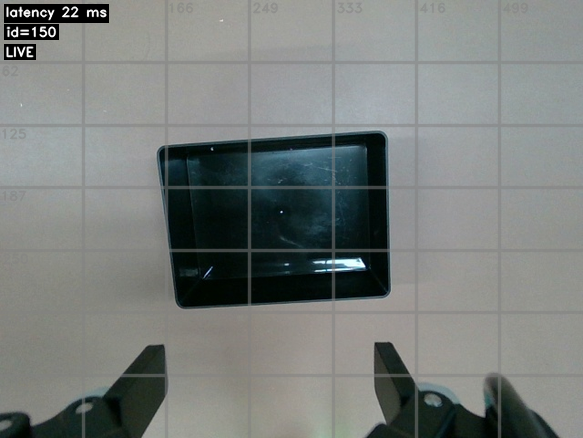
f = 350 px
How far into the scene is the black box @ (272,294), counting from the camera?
21.0 inches
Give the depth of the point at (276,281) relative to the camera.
22.6 inches
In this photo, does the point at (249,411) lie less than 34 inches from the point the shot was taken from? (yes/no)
yes
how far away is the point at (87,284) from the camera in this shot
24.8 inches
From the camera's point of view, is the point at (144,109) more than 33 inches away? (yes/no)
no
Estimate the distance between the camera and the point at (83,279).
24.7 inches
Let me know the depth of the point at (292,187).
22.7 inches
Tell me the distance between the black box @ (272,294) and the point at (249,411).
11.3 inches
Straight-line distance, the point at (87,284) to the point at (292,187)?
16.1 inches
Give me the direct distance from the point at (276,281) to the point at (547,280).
18.5 inches
